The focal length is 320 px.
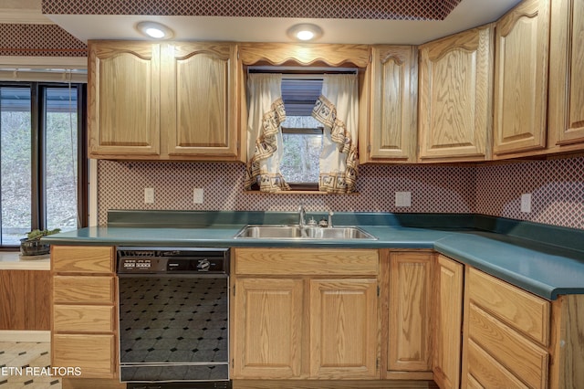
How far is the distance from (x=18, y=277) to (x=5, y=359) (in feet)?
1.73

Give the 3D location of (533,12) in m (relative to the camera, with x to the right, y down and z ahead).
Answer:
(1.09, -0.82, 1.43)

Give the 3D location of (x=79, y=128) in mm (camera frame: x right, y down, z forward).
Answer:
(-1657, -517, 2480)

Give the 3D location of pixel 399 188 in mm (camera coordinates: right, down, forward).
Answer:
(781, -43, 2314)

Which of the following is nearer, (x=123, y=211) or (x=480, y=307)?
(x=480, y=307)

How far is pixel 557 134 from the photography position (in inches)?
51.7

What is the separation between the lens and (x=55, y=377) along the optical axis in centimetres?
177

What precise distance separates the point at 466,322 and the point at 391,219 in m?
0.96

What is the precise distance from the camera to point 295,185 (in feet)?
7.91

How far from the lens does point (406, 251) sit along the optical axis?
170 cm

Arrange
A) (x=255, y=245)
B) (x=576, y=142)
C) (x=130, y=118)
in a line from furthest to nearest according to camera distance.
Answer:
(x=130, y=118) → (x=255, y=245) → (x=576, y=142)

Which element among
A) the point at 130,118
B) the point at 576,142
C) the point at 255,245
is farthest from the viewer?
the point at 130,118

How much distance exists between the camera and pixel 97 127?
77.6 inches

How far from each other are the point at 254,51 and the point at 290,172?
87cm

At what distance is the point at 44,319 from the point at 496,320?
9.23 ft

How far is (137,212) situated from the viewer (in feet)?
7.45

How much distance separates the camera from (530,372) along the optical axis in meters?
1.04

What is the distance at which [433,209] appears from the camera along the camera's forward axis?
2.32 m

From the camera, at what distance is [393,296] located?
5.60ft

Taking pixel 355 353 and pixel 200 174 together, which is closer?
pixel 355 353

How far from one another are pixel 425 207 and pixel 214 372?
68.7 inches

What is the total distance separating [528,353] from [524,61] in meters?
1.26
